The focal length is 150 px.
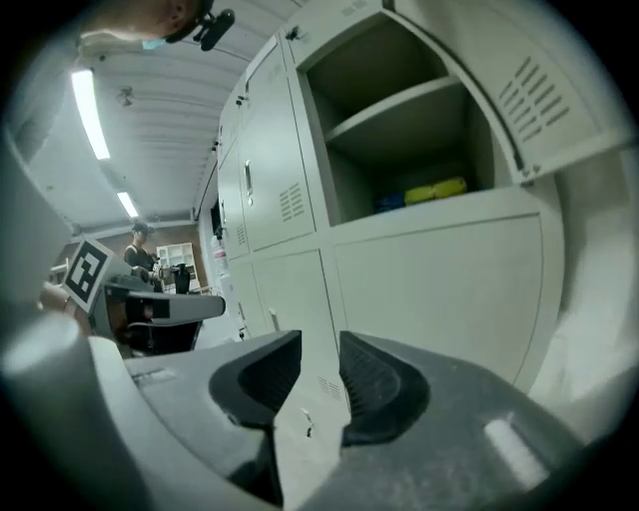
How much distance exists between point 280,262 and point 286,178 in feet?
0.611

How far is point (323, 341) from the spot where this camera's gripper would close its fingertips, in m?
0.219

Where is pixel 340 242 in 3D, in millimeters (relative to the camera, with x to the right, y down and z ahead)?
(31, -20, 225)

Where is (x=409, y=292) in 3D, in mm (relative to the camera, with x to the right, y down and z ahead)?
(111, 46, 169)

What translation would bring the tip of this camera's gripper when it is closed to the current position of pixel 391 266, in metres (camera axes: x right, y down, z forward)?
(0.097, -0.039, 0.074)

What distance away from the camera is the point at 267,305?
426 millimetres

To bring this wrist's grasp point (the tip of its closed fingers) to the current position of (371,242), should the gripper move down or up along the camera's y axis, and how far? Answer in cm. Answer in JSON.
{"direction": "up", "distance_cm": 7.1}

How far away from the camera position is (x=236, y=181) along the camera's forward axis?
463 millimetres

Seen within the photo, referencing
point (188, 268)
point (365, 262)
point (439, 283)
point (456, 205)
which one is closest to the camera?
point (456, 205)

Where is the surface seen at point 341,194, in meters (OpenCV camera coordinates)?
(0.048, -0.137, 0.319)

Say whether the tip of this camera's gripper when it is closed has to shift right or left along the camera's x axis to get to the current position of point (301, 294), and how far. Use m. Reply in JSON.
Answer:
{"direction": "left", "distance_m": 0.034}

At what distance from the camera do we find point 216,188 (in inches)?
105.12

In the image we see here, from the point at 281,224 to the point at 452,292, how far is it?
12.46 inches

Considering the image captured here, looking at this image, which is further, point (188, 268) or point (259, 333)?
point (188, 268)

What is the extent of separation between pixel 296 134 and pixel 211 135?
102.32 inches

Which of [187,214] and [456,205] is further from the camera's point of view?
[187,214]

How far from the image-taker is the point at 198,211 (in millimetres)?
3406

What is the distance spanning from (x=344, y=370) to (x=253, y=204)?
0.429 meters

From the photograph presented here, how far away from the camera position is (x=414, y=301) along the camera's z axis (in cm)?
16.5

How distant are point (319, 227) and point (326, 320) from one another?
0.565 feet

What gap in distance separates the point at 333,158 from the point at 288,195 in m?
0.134

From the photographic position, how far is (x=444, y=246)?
5.36 inches

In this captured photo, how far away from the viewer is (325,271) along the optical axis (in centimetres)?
25.3

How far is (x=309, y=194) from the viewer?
0.829 ft

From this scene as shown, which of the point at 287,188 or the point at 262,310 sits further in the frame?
the point at 262,310

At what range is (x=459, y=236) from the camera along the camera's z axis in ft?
0.408

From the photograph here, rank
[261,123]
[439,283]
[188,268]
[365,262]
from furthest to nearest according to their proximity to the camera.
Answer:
[188,268] > [261,123] > [365,262] > [439,283]
